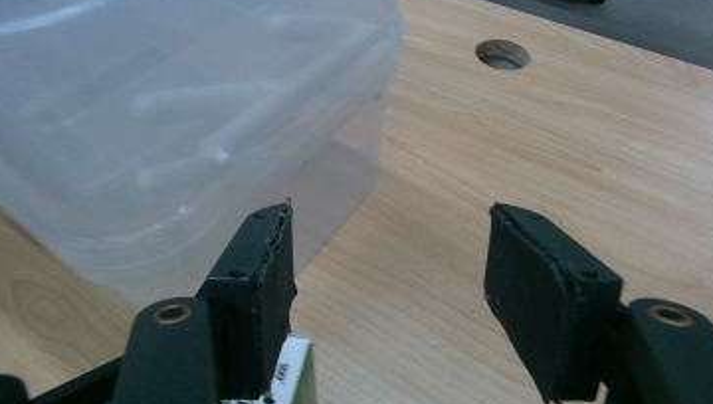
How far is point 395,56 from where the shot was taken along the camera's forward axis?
0.217 metres

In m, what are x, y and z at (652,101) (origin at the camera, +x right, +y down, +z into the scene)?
(0.245, -0.083, 0.357)

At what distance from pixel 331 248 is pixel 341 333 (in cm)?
5.4

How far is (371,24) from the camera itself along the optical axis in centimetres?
19.6

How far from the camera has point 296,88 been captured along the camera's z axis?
168 mm

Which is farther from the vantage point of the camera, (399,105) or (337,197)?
(399,105)

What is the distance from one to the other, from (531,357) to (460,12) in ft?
1.411

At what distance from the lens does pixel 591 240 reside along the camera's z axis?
270 mm

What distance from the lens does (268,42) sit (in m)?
0.160

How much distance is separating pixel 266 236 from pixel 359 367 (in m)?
0.154

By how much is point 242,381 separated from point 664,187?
32.7 cm

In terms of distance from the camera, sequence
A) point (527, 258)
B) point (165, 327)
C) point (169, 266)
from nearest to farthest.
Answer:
1. point (165, 327)
2. point (527, 258)
3. point (169, 266)

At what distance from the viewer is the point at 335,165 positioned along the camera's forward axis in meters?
0.235

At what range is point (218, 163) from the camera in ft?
0.479

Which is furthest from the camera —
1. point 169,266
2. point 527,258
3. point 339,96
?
point 339,96

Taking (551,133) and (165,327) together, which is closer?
(165,327)

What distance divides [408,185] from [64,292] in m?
0.219

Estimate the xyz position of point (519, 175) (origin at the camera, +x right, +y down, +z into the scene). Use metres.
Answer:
(0.115, -0.019, 0.304)

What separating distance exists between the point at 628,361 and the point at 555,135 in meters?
0.296

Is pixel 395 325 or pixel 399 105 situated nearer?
pixel 395 325

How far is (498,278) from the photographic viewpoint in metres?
0.102

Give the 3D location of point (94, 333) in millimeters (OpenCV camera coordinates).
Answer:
(-140, 70, 226)

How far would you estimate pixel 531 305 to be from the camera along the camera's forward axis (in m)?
0.084
